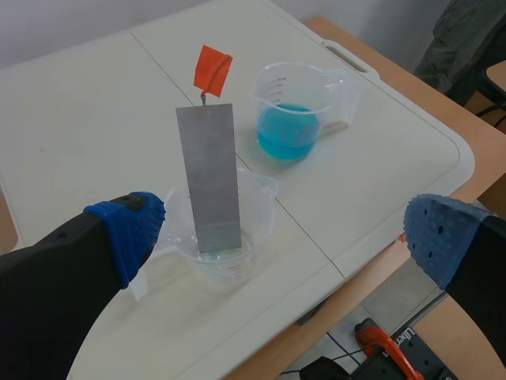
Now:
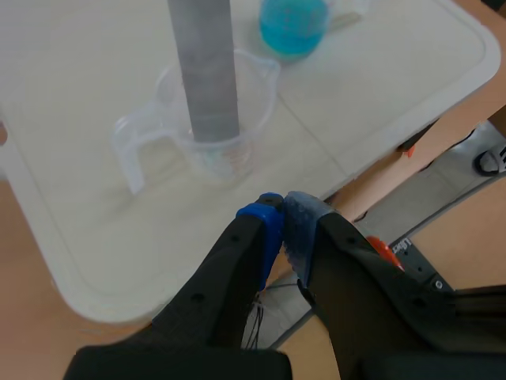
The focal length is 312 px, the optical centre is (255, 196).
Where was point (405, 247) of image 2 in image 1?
[408, 337]
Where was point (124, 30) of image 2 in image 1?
[135, 139]
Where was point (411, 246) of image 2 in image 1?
[415, 336]
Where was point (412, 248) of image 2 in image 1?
[416, 338]
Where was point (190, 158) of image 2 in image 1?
[193, 262]
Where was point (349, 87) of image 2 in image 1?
[342, 189]
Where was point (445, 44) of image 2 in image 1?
[424, 148]
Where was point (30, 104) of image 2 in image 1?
[42, 209]
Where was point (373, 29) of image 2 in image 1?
[359, 136]
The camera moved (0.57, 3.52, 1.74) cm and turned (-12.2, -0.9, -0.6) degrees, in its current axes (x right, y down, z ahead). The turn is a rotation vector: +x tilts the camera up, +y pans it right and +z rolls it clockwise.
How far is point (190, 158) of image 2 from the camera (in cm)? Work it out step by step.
Same point in image 1: (193, 262)
Lens distortion: small
With the camera's turn undone = (193, 262) rotated by (12.2, 0.9, 0.6) degrees = (199, 194)
Shift in y = 194 - 158 = 36 px
Pixels from centre = 194 - 196 = -2 px
Depth = (focal length * move down - pixels from centre * move ahead) / shift = (312 * 3.52 - (-2) * 1.74) / 36 = (1098.24 - (-3.48)) / 36 = 1101.72 / 36 = 30.6 cm
